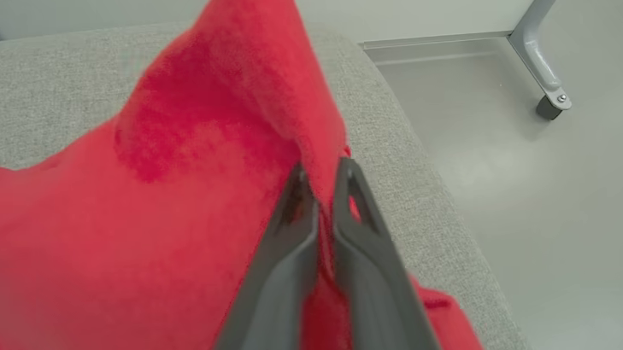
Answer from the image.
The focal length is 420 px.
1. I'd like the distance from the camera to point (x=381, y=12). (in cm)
Roughly 74 cm.
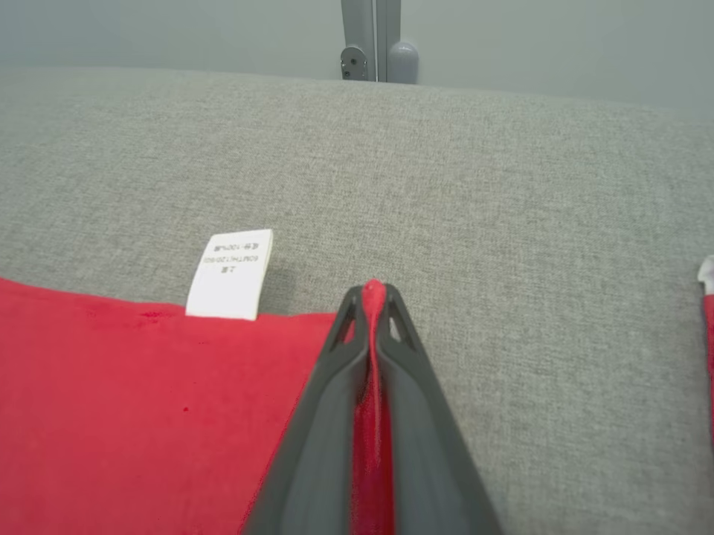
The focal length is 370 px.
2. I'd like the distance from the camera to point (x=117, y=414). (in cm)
Roughly 12 cm.
